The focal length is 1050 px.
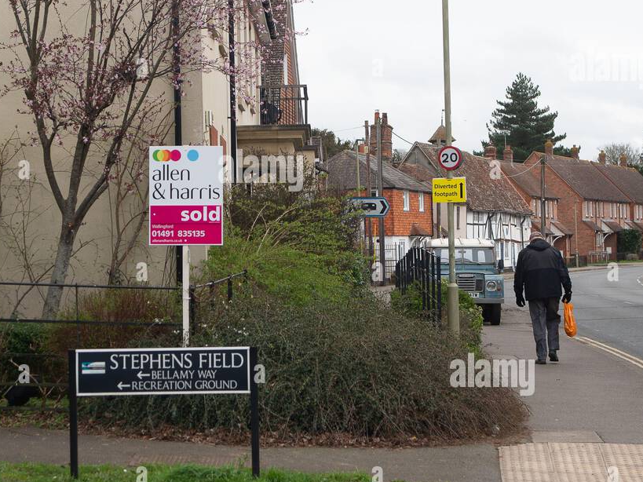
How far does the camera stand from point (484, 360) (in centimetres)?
1201

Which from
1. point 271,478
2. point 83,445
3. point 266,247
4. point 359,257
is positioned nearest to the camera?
point 271,478

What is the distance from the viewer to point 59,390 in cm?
1106

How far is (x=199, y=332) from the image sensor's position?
430 inches

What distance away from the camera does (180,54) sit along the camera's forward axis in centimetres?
1265

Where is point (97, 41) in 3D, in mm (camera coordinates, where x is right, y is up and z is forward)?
(-2857, 2553, 13172)

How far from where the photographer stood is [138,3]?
13.2 meters

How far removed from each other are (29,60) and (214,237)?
5150mm

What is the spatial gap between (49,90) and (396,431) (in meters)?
5.61

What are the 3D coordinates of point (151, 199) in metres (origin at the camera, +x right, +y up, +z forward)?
(-1.57, 0.38, 9.55)

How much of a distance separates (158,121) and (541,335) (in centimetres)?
669

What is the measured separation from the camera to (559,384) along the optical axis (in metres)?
14.1

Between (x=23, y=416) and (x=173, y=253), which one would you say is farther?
(x=173, y=253)

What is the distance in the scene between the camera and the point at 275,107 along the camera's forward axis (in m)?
26.8

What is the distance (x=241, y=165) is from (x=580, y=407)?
418 inches

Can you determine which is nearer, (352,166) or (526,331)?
(526,331)

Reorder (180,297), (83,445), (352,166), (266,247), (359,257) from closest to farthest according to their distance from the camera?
(83,445)
(180,297)
(266,247)
(359,257)
(352,166)

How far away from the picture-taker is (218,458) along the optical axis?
9090 millimetres

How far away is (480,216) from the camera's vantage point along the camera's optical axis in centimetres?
7584

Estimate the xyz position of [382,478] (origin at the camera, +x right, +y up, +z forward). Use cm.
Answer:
(48, -186, 831)

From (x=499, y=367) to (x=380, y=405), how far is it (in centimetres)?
365

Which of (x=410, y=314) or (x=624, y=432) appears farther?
(x=410, y=314)

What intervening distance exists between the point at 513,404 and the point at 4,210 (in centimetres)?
708
